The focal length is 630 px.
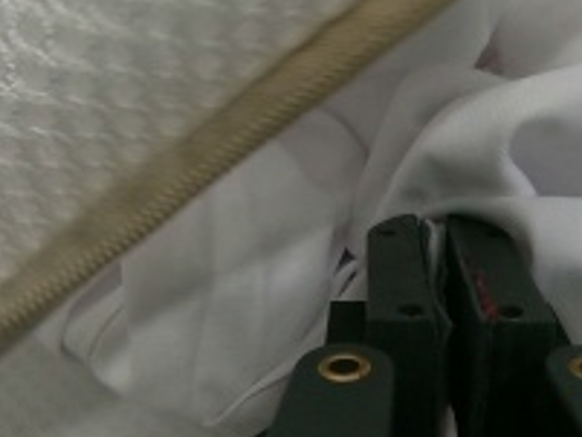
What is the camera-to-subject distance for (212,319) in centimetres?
11.1

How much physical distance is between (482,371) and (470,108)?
0.149 ft

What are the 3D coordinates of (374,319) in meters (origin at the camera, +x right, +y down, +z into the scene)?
(0.010, 0.012, 0.076)

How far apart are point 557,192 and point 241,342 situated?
6.2 centimetres

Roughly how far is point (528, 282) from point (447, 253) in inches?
0.75

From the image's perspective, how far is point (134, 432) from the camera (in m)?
0.112

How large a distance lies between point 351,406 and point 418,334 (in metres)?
0.016

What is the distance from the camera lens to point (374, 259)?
0.092m

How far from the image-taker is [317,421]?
0.062m

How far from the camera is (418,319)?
7.5cm

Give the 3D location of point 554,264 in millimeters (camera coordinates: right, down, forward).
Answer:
(41, 7, 93)

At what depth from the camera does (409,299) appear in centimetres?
7.9

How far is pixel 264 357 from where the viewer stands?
4.36 inches

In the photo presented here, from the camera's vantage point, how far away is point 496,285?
8.1 centimetres

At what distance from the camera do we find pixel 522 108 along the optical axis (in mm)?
97

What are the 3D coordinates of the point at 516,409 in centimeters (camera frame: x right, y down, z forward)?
(2.8, 2.3, 7.3)
